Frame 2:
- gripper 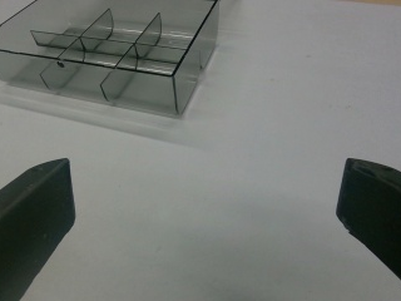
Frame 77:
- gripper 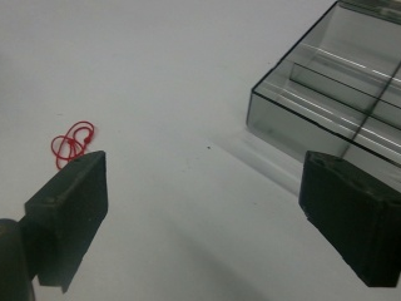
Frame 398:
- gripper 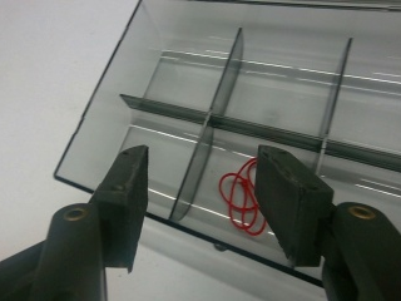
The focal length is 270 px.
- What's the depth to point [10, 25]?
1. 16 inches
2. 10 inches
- 2
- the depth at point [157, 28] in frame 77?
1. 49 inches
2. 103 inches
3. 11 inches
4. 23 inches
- 3
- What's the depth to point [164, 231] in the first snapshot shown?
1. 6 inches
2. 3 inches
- 1
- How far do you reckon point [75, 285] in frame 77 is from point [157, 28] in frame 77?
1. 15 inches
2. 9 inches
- 2
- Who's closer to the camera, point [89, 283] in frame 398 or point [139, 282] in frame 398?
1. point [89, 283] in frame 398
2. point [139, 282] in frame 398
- 1
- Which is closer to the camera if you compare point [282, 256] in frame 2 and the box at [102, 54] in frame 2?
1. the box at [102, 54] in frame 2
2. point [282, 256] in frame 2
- 2
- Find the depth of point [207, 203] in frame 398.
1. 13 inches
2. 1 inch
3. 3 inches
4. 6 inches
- 4
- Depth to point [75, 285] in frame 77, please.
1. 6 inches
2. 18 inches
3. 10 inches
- 1
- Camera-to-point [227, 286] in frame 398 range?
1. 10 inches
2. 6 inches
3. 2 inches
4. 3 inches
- 2
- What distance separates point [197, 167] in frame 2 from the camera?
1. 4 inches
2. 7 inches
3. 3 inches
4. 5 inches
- 2
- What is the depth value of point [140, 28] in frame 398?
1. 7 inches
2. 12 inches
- 1
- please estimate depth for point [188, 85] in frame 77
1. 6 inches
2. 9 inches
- 2
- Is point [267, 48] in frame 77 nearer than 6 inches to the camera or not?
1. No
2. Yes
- 1
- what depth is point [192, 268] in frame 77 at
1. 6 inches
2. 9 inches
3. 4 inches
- 1
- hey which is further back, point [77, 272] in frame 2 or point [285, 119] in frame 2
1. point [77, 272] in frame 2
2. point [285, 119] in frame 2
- 2
